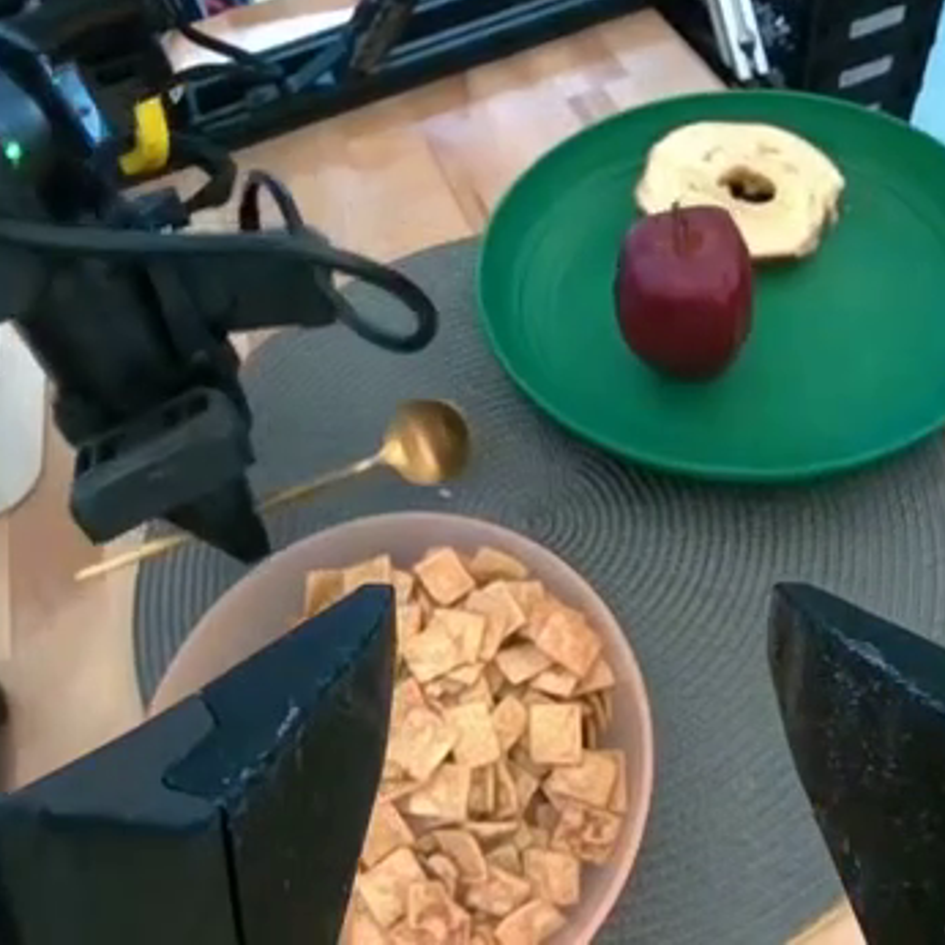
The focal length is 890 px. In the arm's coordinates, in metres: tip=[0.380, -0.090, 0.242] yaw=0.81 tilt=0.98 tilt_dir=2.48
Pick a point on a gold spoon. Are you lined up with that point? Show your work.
Gold spoon: pixel (424, 443)
Spot straight below the gripper: (623, 901)
Error right in the picture ≈ -0.078 m
Error up in the picture ≈ 0.202 m
Picture right, in the arm's axes = (cos(yaw), sin(yaw)) = (cos(0.81), sin(0.81)) = (0.689, 0.724)
Picture up, in the arm's axes = (-sin(yaw), cos(yaw)) = (-0.724, 0.689)
Move = error right × picture right + error up × picture up = -0.078 × (0.689, 0.724) + 0.202 × (-0.724, 0.689) = (-0.200, 0.083) m
Target = tip + move = (0.380, -0.090) + (-0.200, 0.083) = (0.180, -0.007) m
Length of the move = √((-0.200)² + 0.083²) = 0.217 m
Lined up (within 0.02 m)? 0.217 ≥ 0.02, so no
